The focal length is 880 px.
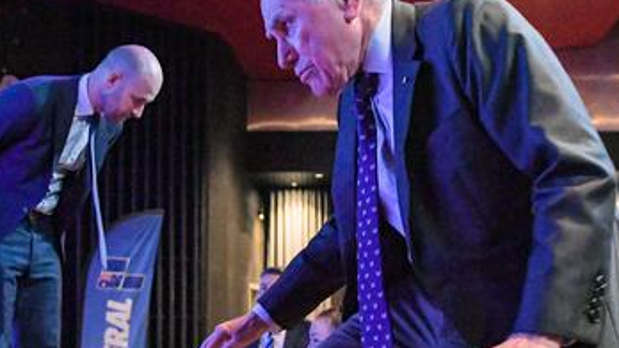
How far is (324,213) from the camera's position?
1037 cm

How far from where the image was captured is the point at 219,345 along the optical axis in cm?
173

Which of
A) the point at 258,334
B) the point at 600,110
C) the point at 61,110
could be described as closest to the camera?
the point at 258,334

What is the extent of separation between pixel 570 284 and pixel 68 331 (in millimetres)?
6237

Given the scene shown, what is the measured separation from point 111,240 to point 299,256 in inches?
223

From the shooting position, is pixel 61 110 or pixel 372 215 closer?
pixel 372 215

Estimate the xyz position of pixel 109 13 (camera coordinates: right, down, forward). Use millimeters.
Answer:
(-1631, -1311, 7440)

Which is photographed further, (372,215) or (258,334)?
(258,334)

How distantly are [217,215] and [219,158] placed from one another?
0.54 m

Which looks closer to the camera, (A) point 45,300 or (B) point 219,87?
(A) point 45,300

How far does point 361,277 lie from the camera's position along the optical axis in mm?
1470

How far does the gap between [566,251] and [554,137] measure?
157mm

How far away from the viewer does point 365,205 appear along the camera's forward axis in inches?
57.5

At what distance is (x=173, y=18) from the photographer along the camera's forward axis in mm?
7672

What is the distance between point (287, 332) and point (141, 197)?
175 inches

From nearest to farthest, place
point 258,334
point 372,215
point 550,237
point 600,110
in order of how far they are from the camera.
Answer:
point 550,237 < point 372,215 < point 258,334 < point 600,110

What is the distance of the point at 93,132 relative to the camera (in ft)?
8.59

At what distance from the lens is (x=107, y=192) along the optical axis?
7.46 m

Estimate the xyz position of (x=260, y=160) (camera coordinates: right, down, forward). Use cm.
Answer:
(-52, -14, 952)

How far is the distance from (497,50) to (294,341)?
2.26m

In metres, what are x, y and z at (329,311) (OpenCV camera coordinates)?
(0.09, 0.58, 3.67)

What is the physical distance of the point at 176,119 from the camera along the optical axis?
25.6 feet

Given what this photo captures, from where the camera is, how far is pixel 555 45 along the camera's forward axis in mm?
9259
